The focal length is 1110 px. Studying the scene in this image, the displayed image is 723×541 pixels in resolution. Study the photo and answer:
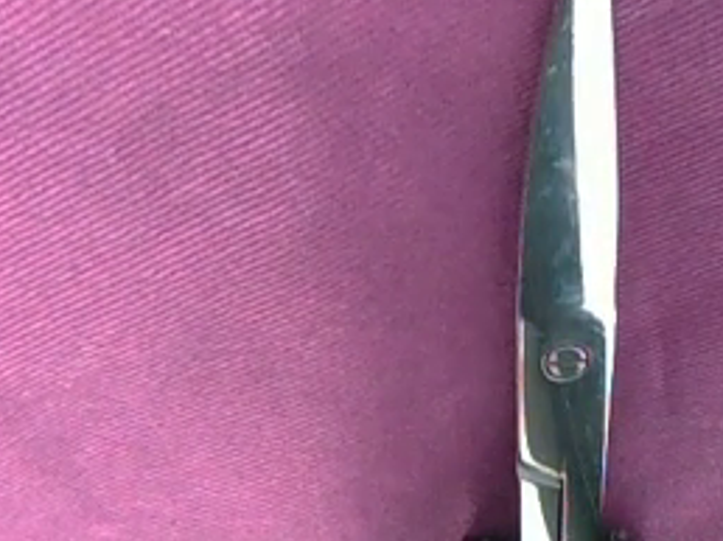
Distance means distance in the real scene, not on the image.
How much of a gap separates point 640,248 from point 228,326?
42 millimetres

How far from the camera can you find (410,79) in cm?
9.4

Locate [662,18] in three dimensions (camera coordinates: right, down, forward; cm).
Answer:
(2.4, -2.0, 8.8)

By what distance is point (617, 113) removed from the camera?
0.09 m

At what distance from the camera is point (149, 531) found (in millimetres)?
139

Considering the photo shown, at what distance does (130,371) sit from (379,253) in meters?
0.03

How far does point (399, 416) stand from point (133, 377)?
0.03 meters

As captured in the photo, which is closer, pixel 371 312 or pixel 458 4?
pixel 458 4

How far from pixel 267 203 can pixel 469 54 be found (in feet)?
0.08

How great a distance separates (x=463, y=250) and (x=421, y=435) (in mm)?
27

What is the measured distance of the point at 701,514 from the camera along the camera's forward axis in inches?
5.12

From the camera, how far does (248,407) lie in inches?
4.82

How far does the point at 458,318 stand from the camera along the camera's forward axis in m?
0.11

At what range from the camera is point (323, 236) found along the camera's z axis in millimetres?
106

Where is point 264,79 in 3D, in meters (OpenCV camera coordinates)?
(-0.007, -0.015, 0.095)

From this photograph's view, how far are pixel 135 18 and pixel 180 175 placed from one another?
0.01m

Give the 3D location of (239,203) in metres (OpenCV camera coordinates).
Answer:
(-0.011, -0.006, 0.104)

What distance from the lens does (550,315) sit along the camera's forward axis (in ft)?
0.35

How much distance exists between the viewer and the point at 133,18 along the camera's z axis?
0.09m
